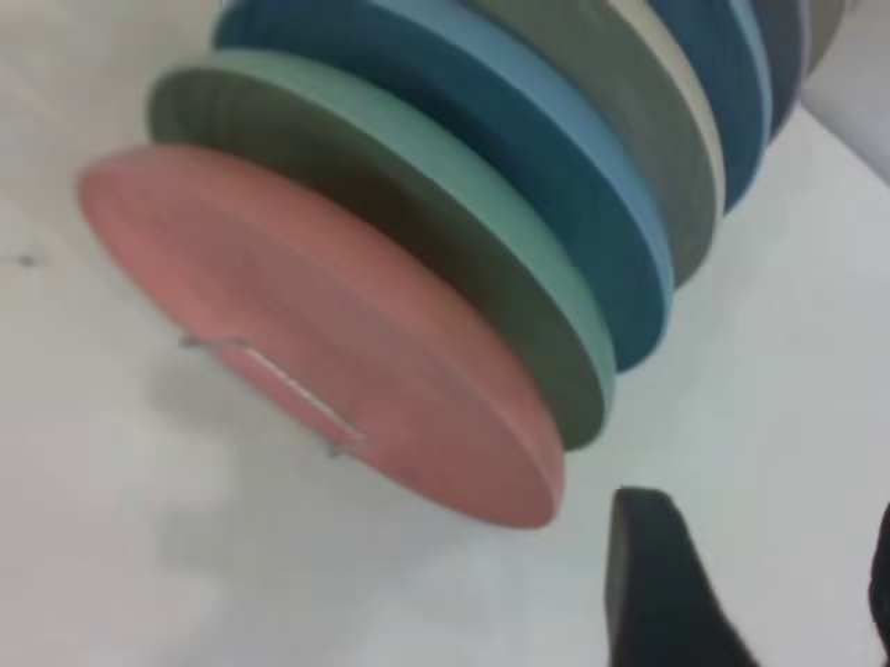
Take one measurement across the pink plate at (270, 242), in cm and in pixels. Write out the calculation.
True size ≈ 17.3 cm
Edge pixels: (114, 157), (562, 492)
Size in the image = √((562 − 114)² + (492 − 157)²) = 559 px
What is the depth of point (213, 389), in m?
0.401
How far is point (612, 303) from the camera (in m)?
0.282
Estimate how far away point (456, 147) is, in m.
0.239
